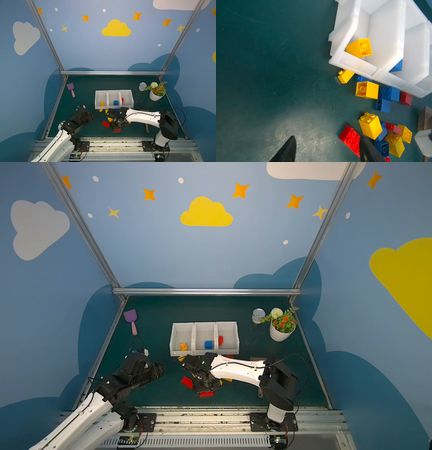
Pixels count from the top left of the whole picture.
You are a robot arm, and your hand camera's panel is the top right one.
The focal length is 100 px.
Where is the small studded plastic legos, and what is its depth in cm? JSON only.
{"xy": [369, 125], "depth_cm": 20.9}
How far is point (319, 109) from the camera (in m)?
0.191
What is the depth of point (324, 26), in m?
0.204
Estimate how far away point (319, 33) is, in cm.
19.8
